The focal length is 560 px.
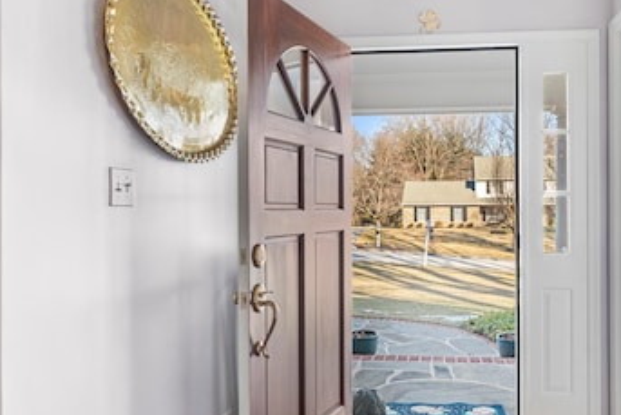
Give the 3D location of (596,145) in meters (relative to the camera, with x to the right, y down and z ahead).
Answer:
(1.45, -0.31, 2.65)

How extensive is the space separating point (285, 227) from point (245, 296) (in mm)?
360

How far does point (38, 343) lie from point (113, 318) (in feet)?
1.01

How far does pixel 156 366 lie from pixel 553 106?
219 cm

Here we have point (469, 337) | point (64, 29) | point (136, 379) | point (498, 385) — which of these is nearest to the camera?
point (64, 29)

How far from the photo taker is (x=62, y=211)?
61.0 inches

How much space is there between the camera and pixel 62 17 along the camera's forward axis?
5.14ft

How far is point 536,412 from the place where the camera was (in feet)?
8.98

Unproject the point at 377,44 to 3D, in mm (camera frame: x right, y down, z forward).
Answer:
(363, -856, 2932)

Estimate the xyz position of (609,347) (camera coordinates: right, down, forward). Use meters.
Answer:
(1.51, 0.71, 2.63)

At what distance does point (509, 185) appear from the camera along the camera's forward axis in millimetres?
5795

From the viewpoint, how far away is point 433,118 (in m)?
5.86

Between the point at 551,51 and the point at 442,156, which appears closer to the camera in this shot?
the point at 551,51

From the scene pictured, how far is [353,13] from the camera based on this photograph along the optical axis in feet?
9.81

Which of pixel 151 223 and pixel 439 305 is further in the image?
pixel 439 305

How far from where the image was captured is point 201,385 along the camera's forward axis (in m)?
2.36

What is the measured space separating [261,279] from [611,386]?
186 centimetres

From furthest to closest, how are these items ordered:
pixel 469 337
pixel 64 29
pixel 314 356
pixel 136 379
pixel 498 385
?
pixel 469 337, pixel 498 385, pixel 314 356, pixel 136 379, pixel 64 29

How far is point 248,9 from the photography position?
2.11 metres

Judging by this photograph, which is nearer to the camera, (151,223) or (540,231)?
(151,223)

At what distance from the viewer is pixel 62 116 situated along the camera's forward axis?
1559mm

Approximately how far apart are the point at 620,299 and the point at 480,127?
3468 millimetres

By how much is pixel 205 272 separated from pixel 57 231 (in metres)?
0.94
